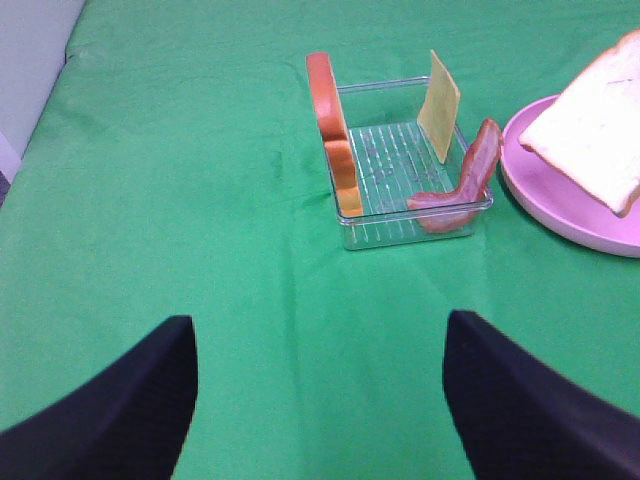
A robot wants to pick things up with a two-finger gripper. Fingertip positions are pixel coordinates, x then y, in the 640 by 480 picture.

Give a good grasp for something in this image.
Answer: [[408, 185], [437, 244]]

